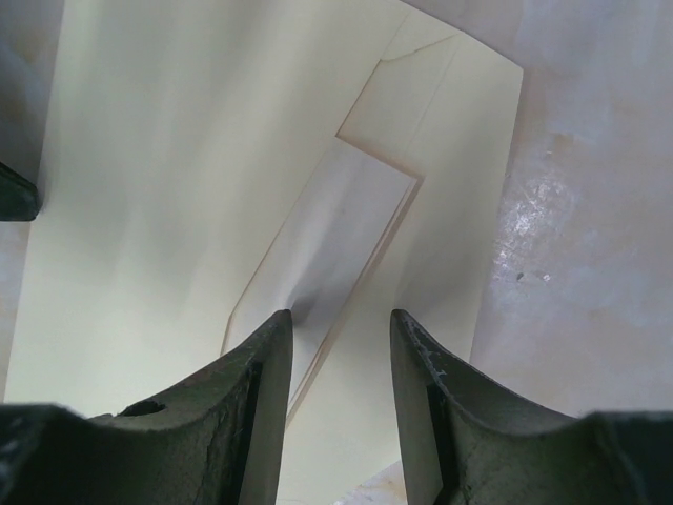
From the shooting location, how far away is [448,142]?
12.7 cm

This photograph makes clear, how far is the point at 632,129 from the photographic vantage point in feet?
0.38

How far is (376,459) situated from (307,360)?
5.0 centimetres

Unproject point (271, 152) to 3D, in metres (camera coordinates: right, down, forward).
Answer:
(-0.020, -0.030, 0.139)

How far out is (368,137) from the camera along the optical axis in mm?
132

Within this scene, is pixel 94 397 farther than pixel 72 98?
Yes

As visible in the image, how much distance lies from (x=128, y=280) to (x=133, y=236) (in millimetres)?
18

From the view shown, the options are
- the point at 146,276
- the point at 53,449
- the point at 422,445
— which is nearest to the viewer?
the point at 53,449

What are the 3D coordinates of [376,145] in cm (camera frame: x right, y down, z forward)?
(1.2, -3.1, 13.2)

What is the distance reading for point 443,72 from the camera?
0.12 meters

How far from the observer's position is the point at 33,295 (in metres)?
0.18

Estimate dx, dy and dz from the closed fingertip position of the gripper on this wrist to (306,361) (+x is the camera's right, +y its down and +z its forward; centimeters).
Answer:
(-1.2, 1.8, 1.5)

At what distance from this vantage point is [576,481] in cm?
3.4

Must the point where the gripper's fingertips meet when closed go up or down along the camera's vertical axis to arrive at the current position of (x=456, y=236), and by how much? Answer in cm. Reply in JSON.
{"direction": "up", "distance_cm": 2.6}

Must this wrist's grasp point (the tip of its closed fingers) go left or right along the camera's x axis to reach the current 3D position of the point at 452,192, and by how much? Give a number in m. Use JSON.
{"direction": "right", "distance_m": 0.032}

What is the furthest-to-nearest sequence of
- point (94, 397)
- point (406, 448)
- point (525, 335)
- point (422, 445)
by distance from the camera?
point (94, 397), point (525, 335), point (406, 448), point (422, 445)

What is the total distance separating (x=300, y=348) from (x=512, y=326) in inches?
2.86

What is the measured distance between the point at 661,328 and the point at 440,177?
8.2cm

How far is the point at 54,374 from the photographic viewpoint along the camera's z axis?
0.19m

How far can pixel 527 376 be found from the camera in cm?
14.8

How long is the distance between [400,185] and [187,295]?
85 millimetres

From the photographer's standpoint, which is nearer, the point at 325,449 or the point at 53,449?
the point at 53,449

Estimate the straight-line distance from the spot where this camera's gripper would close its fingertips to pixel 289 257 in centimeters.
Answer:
2.6

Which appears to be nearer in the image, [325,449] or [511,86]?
[511,86]

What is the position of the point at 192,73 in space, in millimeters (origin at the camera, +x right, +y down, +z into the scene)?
(-42, -53, 136)

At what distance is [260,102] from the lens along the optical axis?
5.31 inches

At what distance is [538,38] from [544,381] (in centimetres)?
10.4
